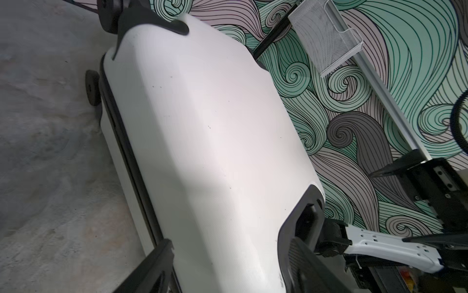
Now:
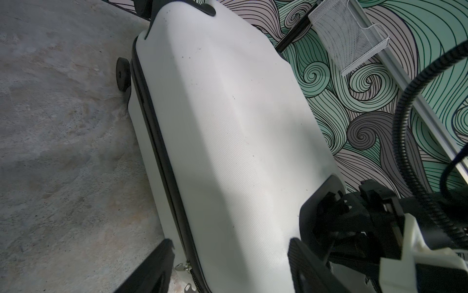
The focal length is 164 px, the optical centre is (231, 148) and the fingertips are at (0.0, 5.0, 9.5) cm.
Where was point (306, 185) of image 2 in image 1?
[285, 204]
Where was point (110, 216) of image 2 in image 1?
[86, 244]
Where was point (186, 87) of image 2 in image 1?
[158, 121]
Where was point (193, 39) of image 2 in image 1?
[164, 66]
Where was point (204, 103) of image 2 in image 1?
[177, 137]
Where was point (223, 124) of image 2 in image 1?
[197, 159]
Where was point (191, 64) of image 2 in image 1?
[163, 94]
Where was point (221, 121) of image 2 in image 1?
[196, 156]
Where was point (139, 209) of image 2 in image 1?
[119, 233]
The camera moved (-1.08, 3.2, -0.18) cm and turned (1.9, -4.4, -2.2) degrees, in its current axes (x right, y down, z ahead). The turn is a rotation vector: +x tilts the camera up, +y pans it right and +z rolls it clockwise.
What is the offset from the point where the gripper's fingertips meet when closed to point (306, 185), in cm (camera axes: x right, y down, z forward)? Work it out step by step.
In image 1: (285, 204)
Lens distortion: small
Without the rotation = (285, 204) rotated by (-1.9, 4.4, 2.2) degrees = (298, 214)
Parallax in y = 214 - 185 = 29 px
Pixels from centre = 214 - 148 = 66 px
Depth = (focal length * move down - pixels from centre * move ahead) / parallax = (164 * 3.2 - 66 * (-0.18)) / 29 = (524.8 - (-11.88)) / 29 = 536.68 / 29 = 18.5 cm
Right of the camera: about 8.4 cm
Down from the camera: about 4.0 cm
Offset = (right, down, depth) - fingertips = (8.4, 4.0, 18.5) - (0.0, 5.0, 9.5) = (8.4, -1.0, 9.0) cm
Would the fingertips close on that exact spot? no
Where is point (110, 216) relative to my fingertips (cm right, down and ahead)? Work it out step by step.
In image 1: (86, 244)
Lens distortion: small
Without the rotation = (86, 244) rotated by (-1.9, 4.4, 2.2) degrees = (101, 240)
Parallax in y = 240 - 216 = 24 px
Pixels from centre = 240 - 148 = 92 px
Depth = (focal length * move down - pixels from centre * move ahead) / parallax = (164 * 3.2 - 92 * (-0.18)) / 24 = (524.8 - (-16.56)) / 24 = 541.36 / 24 = 22.6 cm
Right of the camera: about -16.7 cm
Down from the camera: about 8.8 cm
Offset = (right, down, depth) - fingertips = (-16.7, 8.8, 22.6) - (0.0, 5.0, 9.5) = (-16.7, 3.8, 13.1) cm
Would the fingertips close on that exact spot? no
